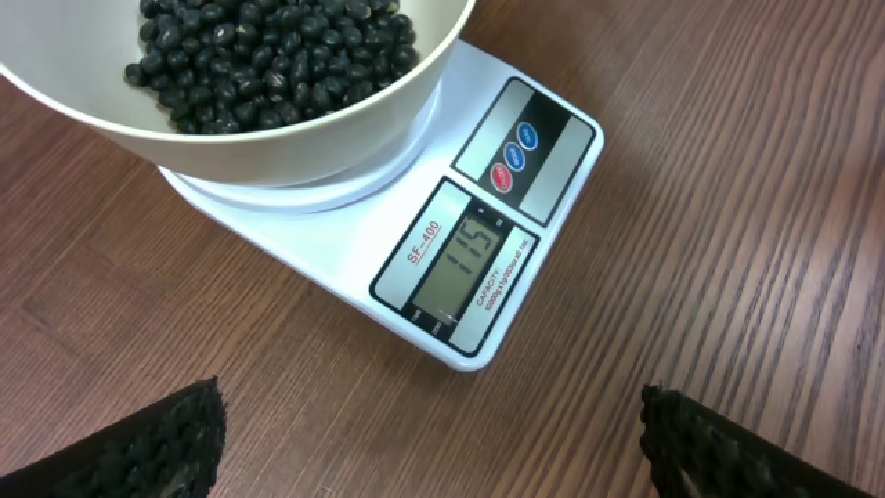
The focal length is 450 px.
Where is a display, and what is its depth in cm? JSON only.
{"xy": [440, 296], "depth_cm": 20.2}
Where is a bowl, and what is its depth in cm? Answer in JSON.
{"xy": [69, 39], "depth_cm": 17.0}
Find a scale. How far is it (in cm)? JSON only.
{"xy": [422, 233], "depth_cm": 20.8}
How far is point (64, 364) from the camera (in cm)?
19.7
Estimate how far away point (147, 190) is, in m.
0.226
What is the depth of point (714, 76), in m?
0.284
